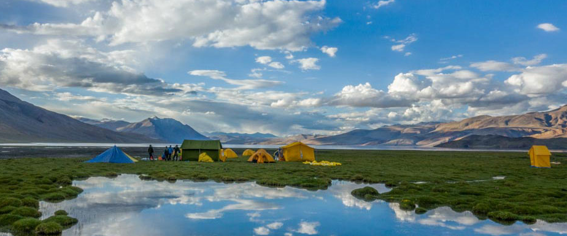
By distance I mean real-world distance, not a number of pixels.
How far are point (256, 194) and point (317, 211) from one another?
241 inches

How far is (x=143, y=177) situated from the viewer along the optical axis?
32450 mm

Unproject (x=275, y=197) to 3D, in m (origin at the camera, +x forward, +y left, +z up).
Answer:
(23.13, 0.52, -4.71)

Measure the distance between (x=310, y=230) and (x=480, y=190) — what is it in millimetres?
15372

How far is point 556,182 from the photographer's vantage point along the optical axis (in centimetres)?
3270

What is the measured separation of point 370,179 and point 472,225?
17084 mm

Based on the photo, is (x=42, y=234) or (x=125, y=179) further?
(x=125, y=179)

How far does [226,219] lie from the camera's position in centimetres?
1653

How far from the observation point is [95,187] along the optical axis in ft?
84.7

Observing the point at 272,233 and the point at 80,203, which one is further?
the point at 80,203

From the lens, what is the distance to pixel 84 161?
49612 mm

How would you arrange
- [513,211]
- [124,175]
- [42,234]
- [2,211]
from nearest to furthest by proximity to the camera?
[42,234], [2,211], [513,211], [124,175]

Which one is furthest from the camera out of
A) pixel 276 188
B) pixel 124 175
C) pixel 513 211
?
pixel 124 175

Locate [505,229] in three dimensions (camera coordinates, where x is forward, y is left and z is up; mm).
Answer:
(15745, -8600, -4364)

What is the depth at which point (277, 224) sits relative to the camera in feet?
51.5

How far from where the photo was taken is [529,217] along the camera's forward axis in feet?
58.1

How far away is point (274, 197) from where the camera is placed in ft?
75.1

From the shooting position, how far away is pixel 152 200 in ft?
69.0

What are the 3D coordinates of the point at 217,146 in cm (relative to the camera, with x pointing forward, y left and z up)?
(5510, 943, -412)

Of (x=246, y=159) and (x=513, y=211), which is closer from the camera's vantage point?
(x=513, y=211)

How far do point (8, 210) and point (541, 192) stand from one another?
29033 mm

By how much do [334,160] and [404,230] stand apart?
55312 millimetres

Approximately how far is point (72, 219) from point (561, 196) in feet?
87.1
